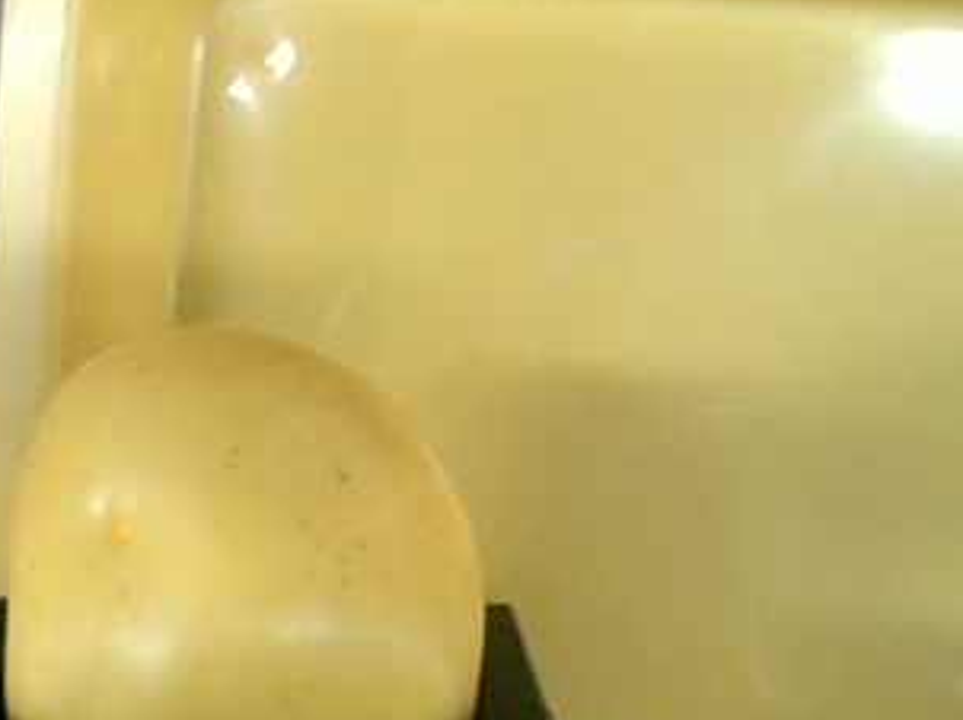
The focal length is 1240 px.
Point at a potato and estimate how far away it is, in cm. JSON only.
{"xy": [247, 597], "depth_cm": 12.1}
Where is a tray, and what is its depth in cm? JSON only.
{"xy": [814, 189], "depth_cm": 21.2}
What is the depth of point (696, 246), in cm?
21.5
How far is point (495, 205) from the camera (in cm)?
21.9
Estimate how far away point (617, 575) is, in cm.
21.9
